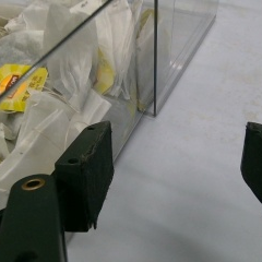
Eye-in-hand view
- What depth would a depth sensor at the camera report for the point at column 72, row 32 (cm)? Reply in plain English.
- The z-distance from the camera to the point at column 72, row 32 is 11.7cm.
- What is the distance between the camera and the point at column 2, row 172 (cm)? Reply in plain English.
- The distance from the camera to the point at column 2, row 172 comes out to 9.8cm.
- I want to know how far the point at column 137, row 92 is from the camera. Answer in cm. Reply in plain English.
- The estimated depth of the point at column 137, row 92 from the camera is 17.0cm.
- What's the camera's distance to the point at column 252, row 152 (cm)? Reply in plain English.
- From the lens, the point at column 252, row 152 is about 8.6cm away.
